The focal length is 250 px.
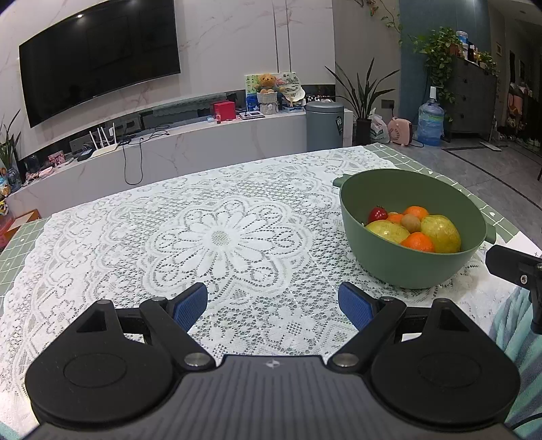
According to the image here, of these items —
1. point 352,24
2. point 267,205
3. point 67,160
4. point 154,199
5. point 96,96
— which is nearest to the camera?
point 267,205

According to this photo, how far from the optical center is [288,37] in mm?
1509

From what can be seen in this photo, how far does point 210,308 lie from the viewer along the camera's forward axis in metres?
0.27

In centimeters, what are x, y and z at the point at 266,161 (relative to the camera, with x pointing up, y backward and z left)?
(16.2, -62.0, 1.4)

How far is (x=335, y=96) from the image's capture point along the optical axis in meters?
1.88

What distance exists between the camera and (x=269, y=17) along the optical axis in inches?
54.28

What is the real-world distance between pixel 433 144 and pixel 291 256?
2.42 m

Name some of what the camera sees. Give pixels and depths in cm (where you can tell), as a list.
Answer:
- green bowl (406,267): 22.4 cm
- red fruit (378,214): 34.7 cm
- small brown fruit (410,222): 28.3 cm
- lace tablecloth (220,237)

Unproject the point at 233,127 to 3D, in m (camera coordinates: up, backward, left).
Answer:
(0.638, -1.537, 0.252)

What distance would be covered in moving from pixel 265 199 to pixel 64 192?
169.6 cm

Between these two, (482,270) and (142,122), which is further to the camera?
(142,122)

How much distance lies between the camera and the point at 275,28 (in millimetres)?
1442

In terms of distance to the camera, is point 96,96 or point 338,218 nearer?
point 338,218

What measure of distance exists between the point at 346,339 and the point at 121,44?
1.89m

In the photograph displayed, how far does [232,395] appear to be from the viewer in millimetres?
47

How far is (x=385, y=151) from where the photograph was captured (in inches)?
25.85

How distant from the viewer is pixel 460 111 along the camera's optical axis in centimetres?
198.1

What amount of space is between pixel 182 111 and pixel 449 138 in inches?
101.81
